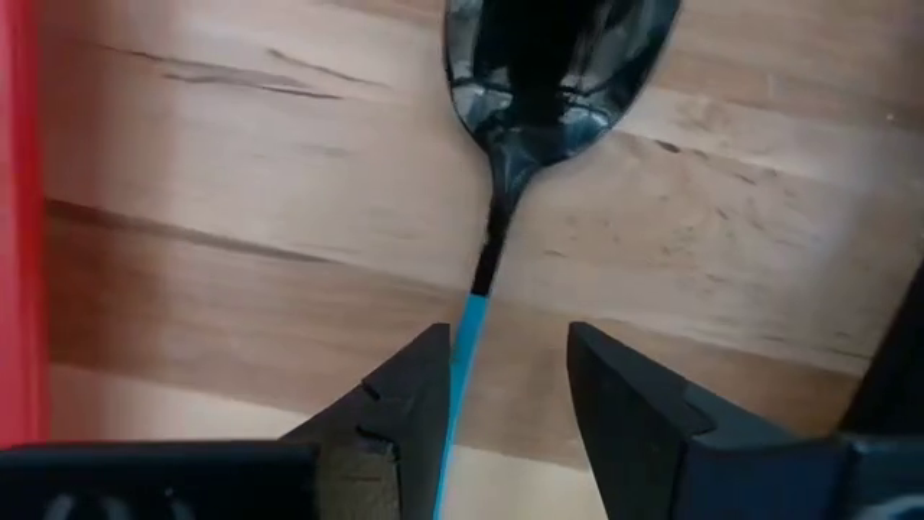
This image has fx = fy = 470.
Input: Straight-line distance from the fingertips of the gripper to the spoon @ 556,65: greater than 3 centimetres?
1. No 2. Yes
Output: 2
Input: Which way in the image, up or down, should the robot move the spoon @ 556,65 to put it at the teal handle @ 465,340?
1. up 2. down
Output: 2
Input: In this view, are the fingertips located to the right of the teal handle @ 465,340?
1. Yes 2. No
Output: 1
